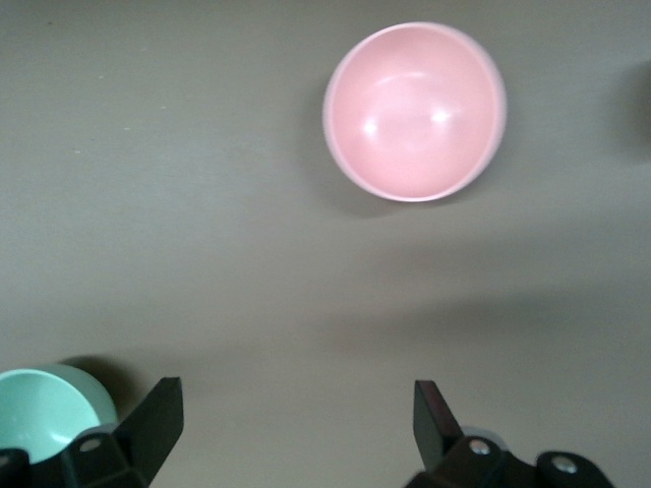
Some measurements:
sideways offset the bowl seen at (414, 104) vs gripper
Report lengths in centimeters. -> 8.8 centimeters to the right
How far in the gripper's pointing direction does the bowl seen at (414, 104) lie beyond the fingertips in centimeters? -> 19.8 centimeters
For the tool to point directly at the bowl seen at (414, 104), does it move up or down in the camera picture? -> up
